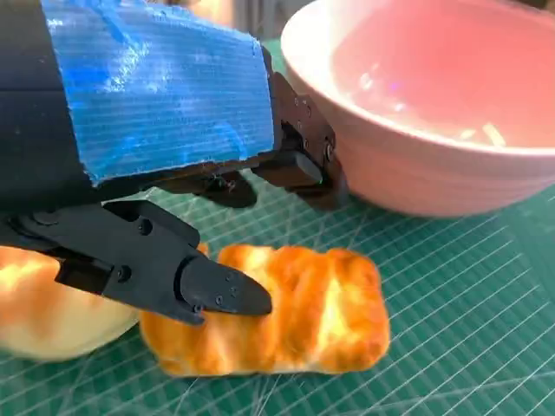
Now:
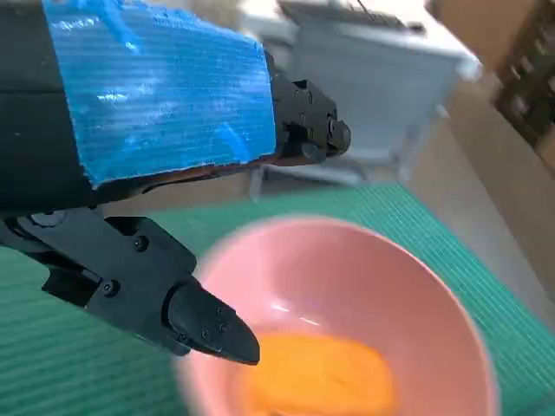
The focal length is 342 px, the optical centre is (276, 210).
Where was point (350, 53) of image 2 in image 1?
out of view
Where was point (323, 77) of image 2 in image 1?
out of view
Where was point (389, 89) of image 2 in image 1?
out of view
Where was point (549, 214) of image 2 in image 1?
out of view
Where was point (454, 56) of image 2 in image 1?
out of view
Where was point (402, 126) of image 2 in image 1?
out of view
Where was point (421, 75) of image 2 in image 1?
out of view
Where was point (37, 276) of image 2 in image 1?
hidden
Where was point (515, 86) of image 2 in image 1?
out of view
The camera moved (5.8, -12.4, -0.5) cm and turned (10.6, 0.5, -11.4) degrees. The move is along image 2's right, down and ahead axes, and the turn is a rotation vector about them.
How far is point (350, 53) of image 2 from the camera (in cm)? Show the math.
Same point in image 1: out of view, so can't triangulate
Depth by eye ≈ 90.7 cm
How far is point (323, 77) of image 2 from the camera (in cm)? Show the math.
Same point in image 1: out of view, so can't triangulate
Depth by eye ≈ 94.1 cm
